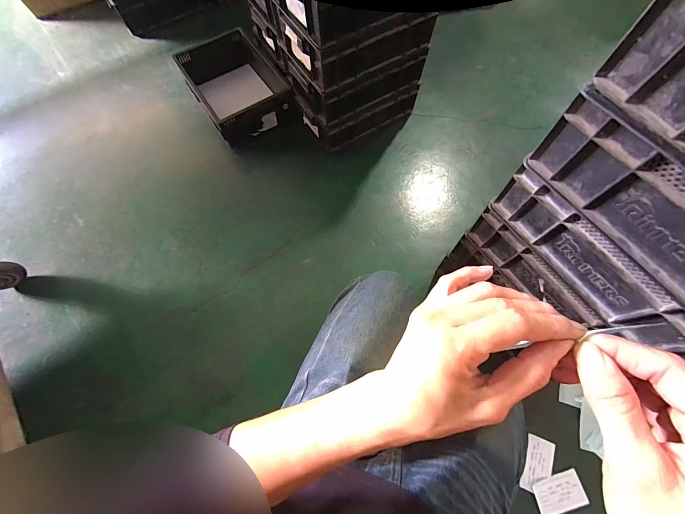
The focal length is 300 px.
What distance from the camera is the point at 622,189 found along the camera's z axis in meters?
0.33

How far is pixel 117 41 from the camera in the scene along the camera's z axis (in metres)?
1.15

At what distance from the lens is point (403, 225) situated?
2.864 feet

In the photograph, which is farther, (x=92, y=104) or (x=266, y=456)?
(x=92, y=104)

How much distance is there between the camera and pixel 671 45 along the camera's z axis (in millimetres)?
245

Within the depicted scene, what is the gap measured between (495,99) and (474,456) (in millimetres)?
1066

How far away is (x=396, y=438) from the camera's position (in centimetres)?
19.4

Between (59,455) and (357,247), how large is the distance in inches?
32.40

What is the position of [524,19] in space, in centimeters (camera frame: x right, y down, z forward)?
(71.0, -92.8, 118.8)

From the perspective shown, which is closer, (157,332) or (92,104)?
(157,332)

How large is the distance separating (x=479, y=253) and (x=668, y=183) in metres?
0.33

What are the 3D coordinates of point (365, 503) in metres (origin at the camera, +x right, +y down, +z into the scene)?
(0.025, 0.261, 0.324)

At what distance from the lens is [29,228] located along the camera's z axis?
875 mm

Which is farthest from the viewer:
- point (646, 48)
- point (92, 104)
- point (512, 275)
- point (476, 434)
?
point (92, 104)

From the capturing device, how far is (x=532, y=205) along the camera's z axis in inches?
17.36

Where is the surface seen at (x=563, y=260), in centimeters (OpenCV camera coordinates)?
(32.7, 0.5, 45.1)

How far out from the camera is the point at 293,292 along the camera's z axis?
31.64 inches

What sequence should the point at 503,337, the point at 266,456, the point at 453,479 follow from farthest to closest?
the point at 453,479 → the point at 266,456 → the point at 503,337

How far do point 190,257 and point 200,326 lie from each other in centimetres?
19.3

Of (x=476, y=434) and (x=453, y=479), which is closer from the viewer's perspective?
(x=453, y=479)

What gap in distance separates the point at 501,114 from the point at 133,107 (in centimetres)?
124.1

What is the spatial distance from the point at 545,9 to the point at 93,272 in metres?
1.81

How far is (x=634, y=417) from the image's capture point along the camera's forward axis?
144 millimetres
